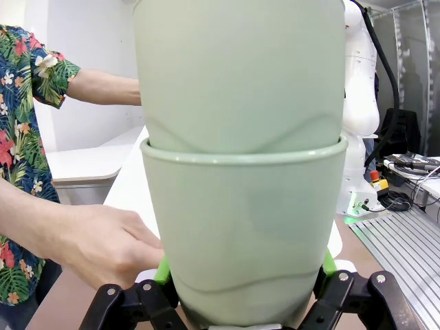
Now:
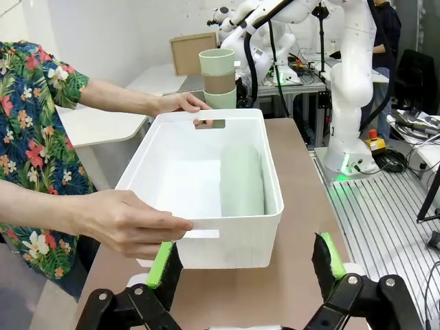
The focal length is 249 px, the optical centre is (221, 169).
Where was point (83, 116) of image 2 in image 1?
[62, 156]
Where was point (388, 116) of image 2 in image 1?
[385, 160]
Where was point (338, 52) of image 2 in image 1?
hidden
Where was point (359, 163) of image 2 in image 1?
[365, 203]
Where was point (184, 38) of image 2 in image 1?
hidden
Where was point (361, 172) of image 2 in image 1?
[370, 211]
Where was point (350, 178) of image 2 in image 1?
[358, 219]
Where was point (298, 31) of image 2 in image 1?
hidden
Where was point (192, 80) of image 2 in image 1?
hidden
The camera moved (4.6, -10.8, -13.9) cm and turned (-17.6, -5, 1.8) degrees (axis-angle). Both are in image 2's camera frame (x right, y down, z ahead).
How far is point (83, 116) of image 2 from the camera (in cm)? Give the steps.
Same point in image 1: (62, 156)
Lens distortion: too large to triangulate
Estimated depth: about 148.5 cm
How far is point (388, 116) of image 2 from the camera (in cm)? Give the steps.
Same point in image 1: (385, 160)
Lens distortion: too large to triangulate
Estimated depth: about 106.7 cm
